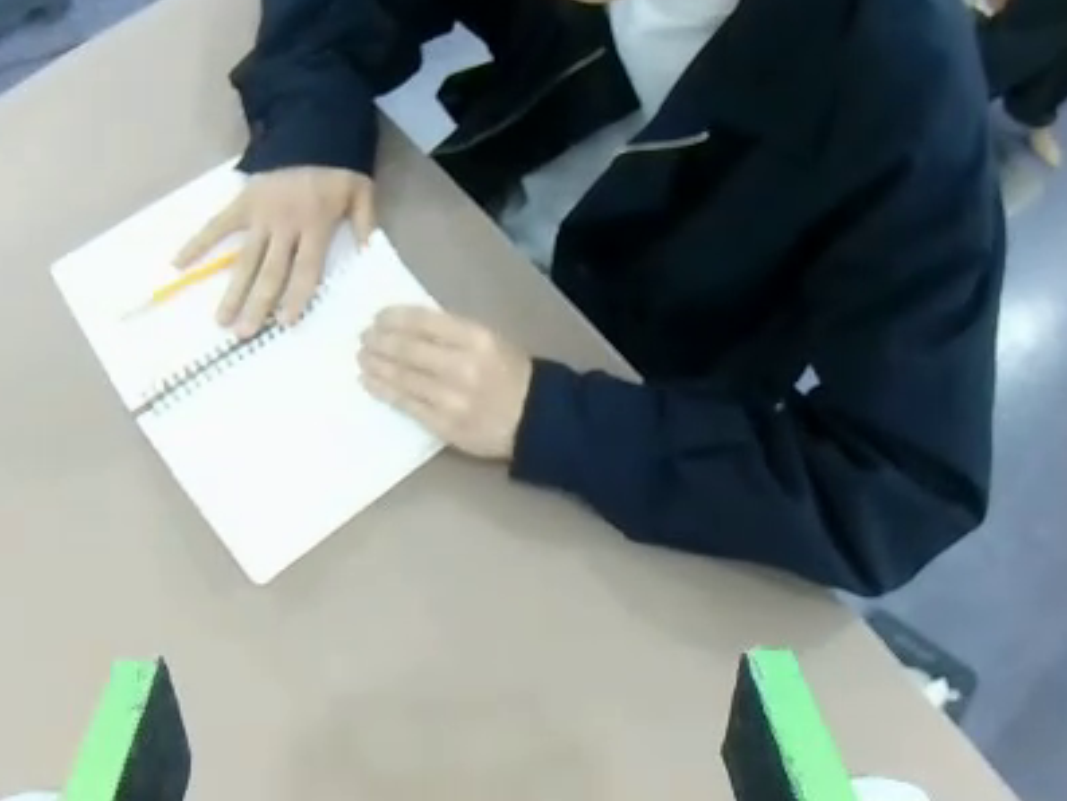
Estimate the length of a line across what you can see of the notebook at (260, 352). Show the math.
True span ≈ 20.9 cm
Edges: (146, 433), (396, 256)
Span in pixels = √((396 − 146)² + (433 − 256)²) = 306 px
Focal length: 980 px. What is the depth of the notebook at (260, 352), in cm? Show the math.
Depth = focal length × true span ÷ span in pixels = 980 × 20.9 ÷ 306 = 66.9 cm
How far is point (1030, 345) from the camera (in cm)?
177.5
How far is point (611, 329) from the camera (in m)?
0.752
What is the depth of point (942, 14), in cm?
48.0
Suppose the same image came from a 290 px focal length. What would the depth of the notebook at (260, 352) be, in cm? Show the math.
Depth = focal length × true span ÷ span in pixels = 290 × 20.9 ÷ 306 = 19.8 cm
